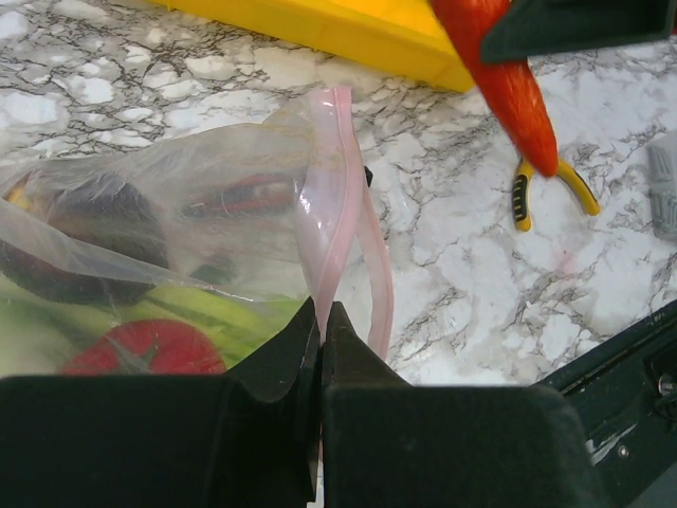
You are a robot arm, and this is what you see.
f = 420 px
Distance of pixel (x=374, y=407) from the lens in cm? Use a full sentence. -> The image puts pixel (x=374, y=407) at a depth of 3.1 cm.
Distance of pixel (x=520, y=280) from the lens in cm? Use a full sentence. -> The image puts pixel (x=520, y=280) at a depth of 42.3 cm.
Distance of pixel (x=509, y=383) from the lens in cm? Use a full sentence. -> The image puts pixel (x=509, y=383) at a depth of 39.6 cm.
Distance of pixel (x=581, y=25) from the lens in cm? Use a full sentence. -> The image puts pixel (x=581, y=25) at a depth of 20.0 cm.
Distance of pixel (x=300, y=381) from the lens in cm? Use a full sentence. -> The image puts pixel (x=300, y=381) at a depth of 7.8 cm.
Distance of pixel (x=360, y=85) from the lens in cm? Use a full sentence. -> The image puts pixel (x=360, y=85) at a depth of 39.8 cm.
